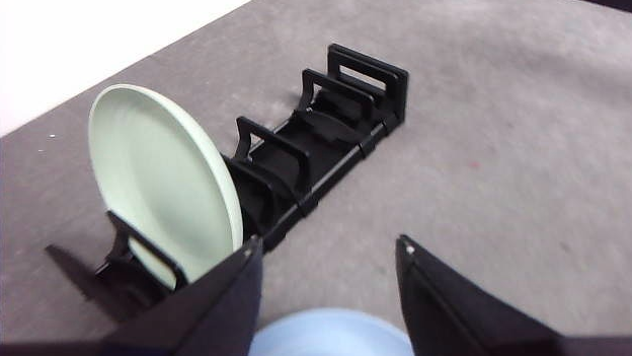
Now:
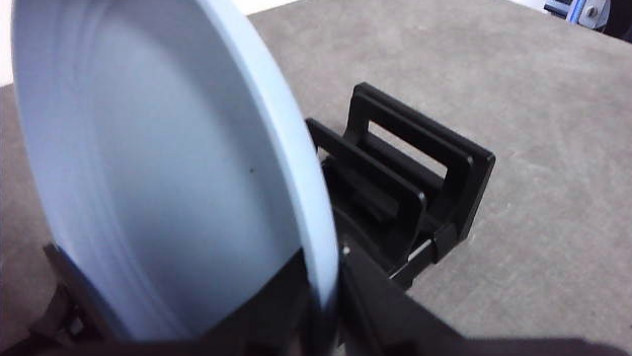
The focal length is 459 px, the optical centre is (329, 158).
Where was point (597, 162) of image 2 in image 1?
[482, 69]
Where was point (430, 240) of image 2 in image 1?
[382, 124]
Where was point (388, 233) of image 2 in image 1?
[359, 124]
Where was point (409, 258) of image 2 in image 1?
[371, 134]
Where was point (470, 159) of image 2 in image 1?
[396, 77]
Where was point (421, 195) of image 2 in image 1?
[371, 96]
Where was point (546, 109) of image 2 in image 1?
[453, 40]
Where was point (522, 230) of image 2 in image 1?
[435, 113]
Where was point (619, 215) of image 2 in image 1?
[491, 96]
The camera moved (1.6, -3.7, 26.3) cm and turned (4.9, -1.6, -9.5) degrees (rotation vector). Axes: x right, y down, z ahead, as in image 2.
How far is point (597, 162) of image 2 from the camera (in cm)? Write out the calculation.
Match in image 1: (482, 69)
Lens distortion: small
With the camera's turn undone = (482, 69) rotated by (-4.9, 1.6, 9.5) degrees = (504, 136)
Shift in x = 504 - 597 = -93 px
Pixels from centre = 504 - 329 = 175 px
Depth = (focal length * move right - pixels from centre * move ahead) / shift = (459 * 1.6 - 175 * 26.3) / (-93) = (734.4 - 4602.5) / (-93) = -3868.1 / (-93) = 41.6 cm
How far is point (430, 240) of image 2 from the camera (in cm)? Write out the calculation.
Match in image 1: (382, 124)
Lens distortion: small
With the camera's turn undone = (382, 124) rotated by (-4.9, 1.6, 9.5) degrees = (397, 173)
Shift in y = 173 - 240 = -67 px
Pixels from centre = 173 - 158 = 15 px
Depth = (focal length * move down - pixels from centre * move ahead) / shift = (459 * (-3.7) - 15 * 26.3) / (-67) = (-1698.3 - 394.5) / (-67) = -2092.8 / (-67) = 31.2 cm
